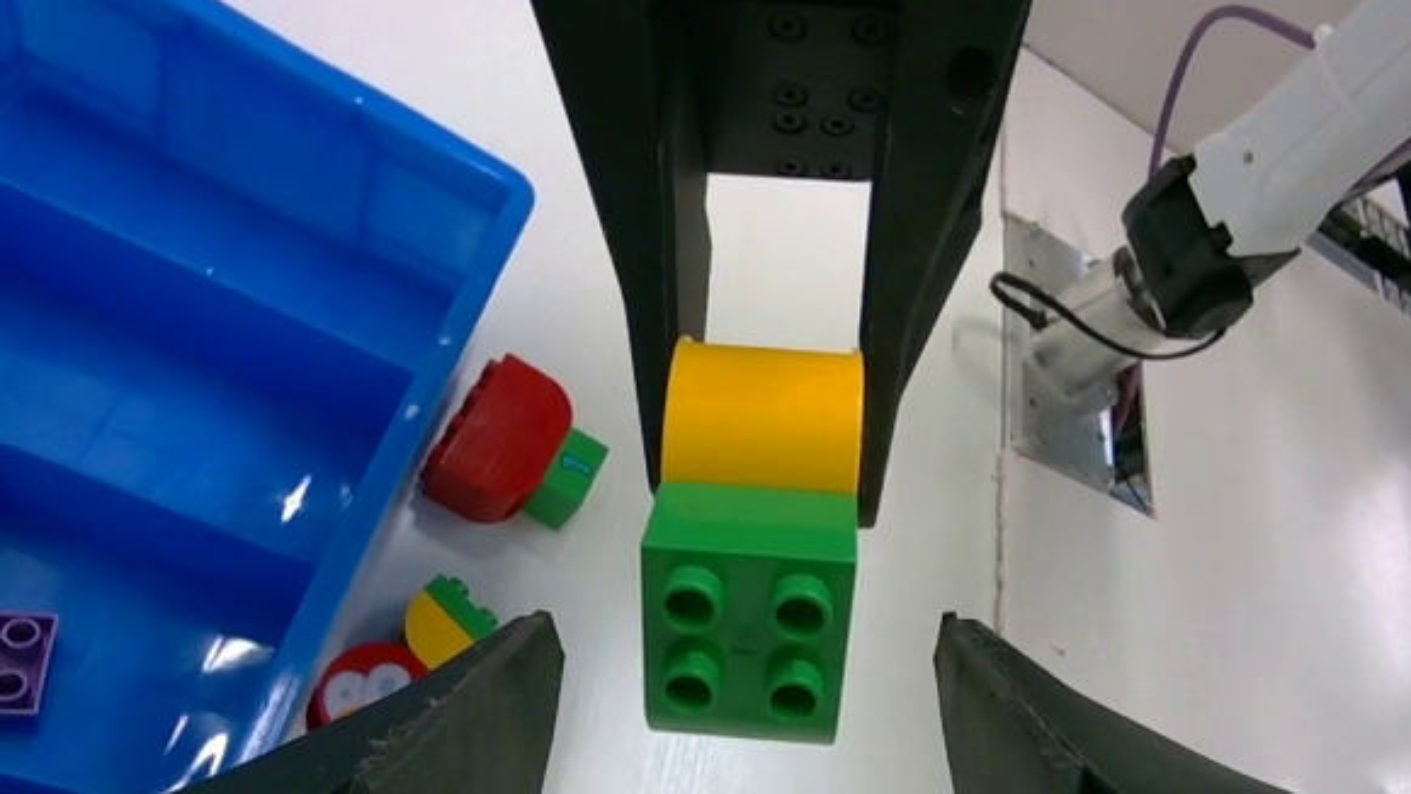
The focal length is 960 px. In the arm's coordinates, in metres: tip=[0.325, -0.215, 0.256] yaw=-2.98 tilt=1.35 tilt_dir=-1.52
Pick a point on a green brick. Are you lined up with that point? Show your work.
Green brick: pixel (746, 569)
Where the gripper would land if lowered vertically: (743, 641)
Gap right in the picture ≈ -0.006 m
Gap up in the picture ≈ 0.006 m
Picture right, in the arm's axes = (cos(yaw), sin(yaw)) = (cos(-2.98), sin(-2.98)) = (-0.987, -0.161)
Picture up, in the arm's axes = (-sin(yaw), cos(yaw)) = (0.161, -0.987)
Move = gap right × picture right + gap up × picture up = -0.006 × (-0.987, -0.161) + 0.006 × (0.161, -0.987) = (0.007, -0.005) m
New position = tip + move = (0.325, -0.215) + (0.007, -0.005) = (0.332, -0.220) m
Distance to move = √(0.007² + (-0.005)²) = 0.009 m
Lined up (within 0.02 m)? 0.009 < 0.02, so yes
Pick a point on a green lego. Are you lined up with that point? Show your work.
Green lego: pixel (552, 503)
Where the gripper would land if lowered vertically: (743, 641)
Gap right in the picture ≈ 0.018 m (measured parallel to the ground, though from here the point appears left of the landing spot)
Gap up in the picture ≈ 0.135 m
Picture right, in the arm's axes = (cos(yaw), sin(yaw)) = (cos(-2.98), sin(-2.98)) = (-0.987, -0.161)
Picture up, in the arm's axes = (-sin(yaw), cos(yaw)) = (0.161, -0.987)
Move = gap right × picture right + gap up × picture up = 0.018 × (-0.987, -0.161) + 0.135 × (0.161, -0.987) = (0.004, -0.136) m
New position = tip + move = (0.325, -0.215) + (0.004, -0.136) = (0.329, -0.351) m
Distance to move = √(0.004² + (-0.136)²) = 0.136 m
Lined up (within 0.02 m)? 0.136 ≥ 0.02, so no
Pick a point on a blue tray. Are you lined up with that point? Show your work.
Blue tray: pixel (251, 253)
Where the gripper would land if lowered vertically: (743, 641)
Gap right in the picture ≈ -0.116 m
Gap up in the picture ≈ 0.223 m
Picture right, in the arm's axes = (cos(yaw), sin(yaw)) = (cos(-2.98), sin(-2.98)) = (-0.987, -0.161)
Picture up, in the arm's axes = (-sin(yaw), cos(yaw)) = (0.161, -0.987)
Move = gap right × picture right + gap up × picture up = -0.116 × (-0.987, -0.161) + 0.223 × (0.161, -0.987) = (0.150, -0.201) m
New position = tip + move = (0.325, -0.215) + (0.150, -0.201) = (0.475, -0.416) m
Distance to move = √(0.150² + (-0.201)²) = 0.251 m
Lined up (within 0.02 m)? 0.251 ≥ 0.02, so no
